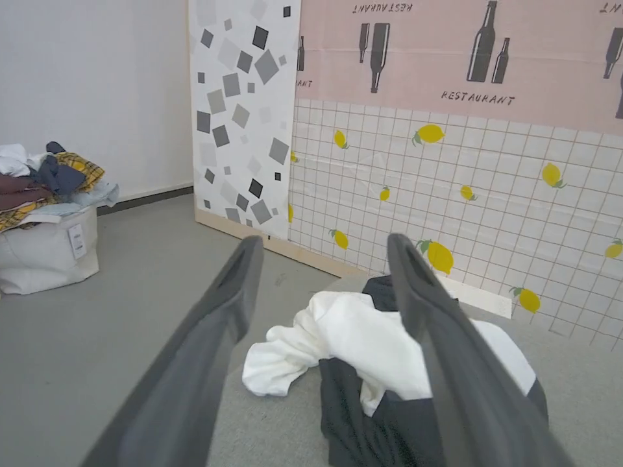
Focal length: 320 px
How far is the surface at (x=167, y=128) beyond the surface at (x=324, y=299) as seen from the camera in inches?
52.9
How far is the surface at (x=133, y=107) beyond the surface at (x=408, y=159) as seen from the camera in inches?
23.3
How far is the plain white wall at pixel (x=62, y=85) beyond the surface at (x=423, y=280) as seen from the camera in inches?
46.4
How far is the surface at (x=232, y=222) beyond the surface at (x=403, y=33) as seen from the camera in inches?
23.5
Give me the direct distance from the plain white wall at pixel (x=62, y=85) to the surface at (x=408, y=159). Use inches.
56.3
Give an estimate of the distance between the surface at (x=324, y=299) and the surface at (x=423, y=280). Use inches.
10.7
need distance the surface at (x=133, y=107) to the surface at (x=167, y=128)
Use inches.
8.0
